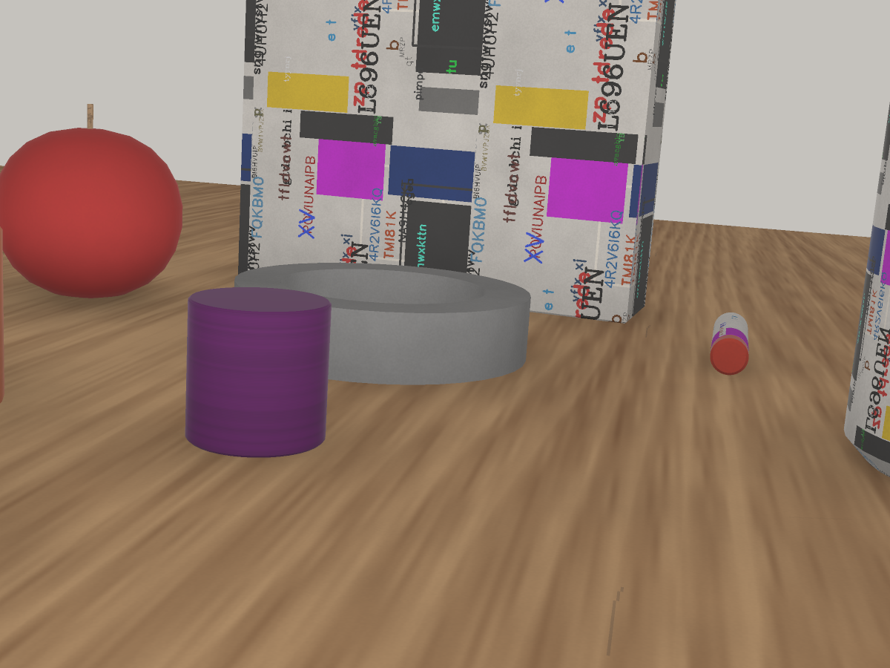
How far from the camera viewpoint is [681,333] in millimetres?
492

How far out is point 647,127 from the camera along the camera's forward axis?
0.49 metres

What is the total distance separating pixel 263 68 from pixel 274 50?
10 millimetres

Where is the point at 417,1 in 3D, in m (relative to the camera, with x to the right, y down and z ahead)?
(-0.013, -0.151, 0.512)

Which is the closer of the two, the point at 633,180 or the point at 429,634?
the point at 429,634

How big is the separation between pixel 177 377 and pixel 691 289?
345 mm

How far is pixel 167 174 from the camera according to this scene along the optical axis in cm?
47.4

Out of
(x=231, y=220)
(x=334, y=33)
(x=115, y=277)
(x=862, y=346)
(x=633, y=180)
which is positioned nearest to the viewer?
(x=862, y=346)

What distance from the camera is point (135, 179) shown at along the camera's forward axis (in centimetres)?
45.4

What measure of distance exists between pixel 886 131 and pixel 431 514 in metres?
0.17

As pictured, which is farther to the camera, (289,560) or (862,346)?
(862,346)

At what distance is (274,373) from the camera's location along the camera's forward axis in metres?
0.28

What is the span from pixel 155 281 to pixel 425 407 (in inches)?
9.27

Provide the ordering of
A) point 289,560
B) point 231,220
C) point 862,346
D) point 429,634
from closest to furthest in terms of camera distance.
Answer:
point 429,634, point 289,560, point 862,346, point 231,220

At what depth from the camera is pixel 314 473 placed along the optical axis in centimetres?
27.7

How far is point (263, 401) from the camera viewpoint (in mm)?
283

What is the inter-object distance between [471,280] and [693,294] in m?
0.20

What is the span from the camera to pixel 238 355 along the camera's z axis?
28.0cm

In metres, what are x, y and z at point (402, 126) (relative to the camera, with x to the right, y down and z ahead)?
(-0.020, -0.096, 0.524)

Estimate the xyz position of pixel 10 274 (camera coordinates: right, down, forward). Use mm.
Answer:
(-203, -28, 528)

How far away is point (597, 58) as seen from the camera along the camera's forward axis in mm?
490

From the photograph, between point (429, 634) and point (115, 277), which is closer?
point (429, 634)

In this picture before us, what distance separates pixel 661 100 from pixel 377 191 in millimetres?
138
